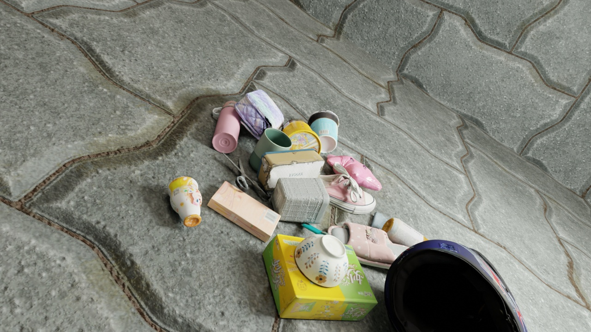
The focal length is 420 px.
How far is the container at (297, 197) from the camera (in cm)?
103.8
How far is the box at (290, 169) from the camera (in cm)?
110.2
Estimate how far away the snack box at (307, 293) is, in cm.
88.7
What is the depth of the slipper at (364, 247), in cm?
107.7
